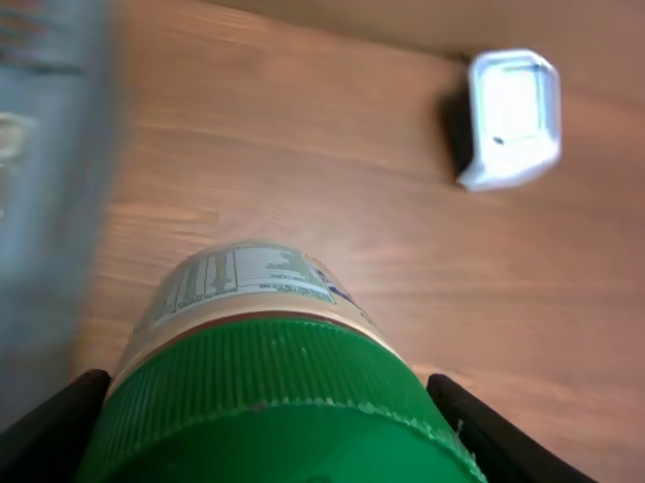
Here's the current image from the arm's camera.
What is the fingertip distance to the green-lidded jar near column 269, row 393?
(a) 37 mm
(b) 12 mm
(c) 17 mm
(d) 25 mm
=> a
